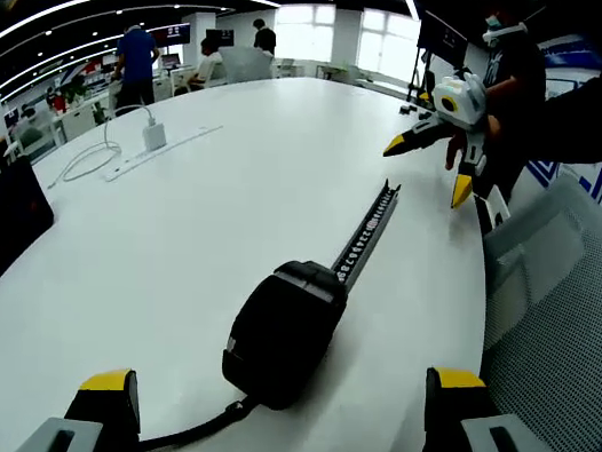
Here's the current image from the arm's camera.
1. Need depth of the spot at pixel (369, 70) from the camera. Use metres.
4.40 metres
2. The spot at pixel (251, 133) is how far from the spot at pixel (369, 70)? Use metres.
5.31 metres
3. Guess how far the spot at pixel (246, 66) is from the lens. Use metres.
1.40 metres
